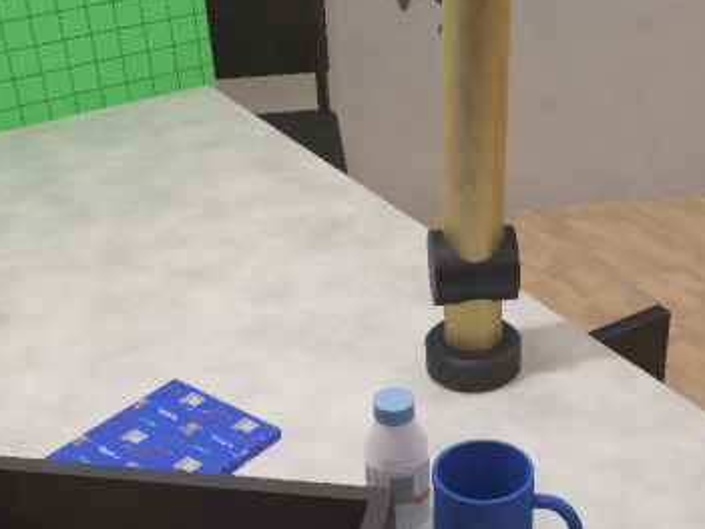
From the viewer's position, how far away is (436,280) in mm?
969

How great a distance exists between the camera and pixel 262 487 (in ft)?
2.40

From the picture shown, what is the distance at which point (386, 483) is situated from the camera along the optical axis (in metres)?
0.82

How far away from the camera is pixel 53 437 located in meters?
1.00

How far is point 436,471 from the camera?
0.77 meters

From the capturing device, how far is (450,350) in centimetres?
101.7

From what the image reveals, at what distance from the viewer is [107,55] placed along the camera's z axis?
1.68 metres

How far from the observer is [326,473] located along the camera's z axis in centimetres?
93.1
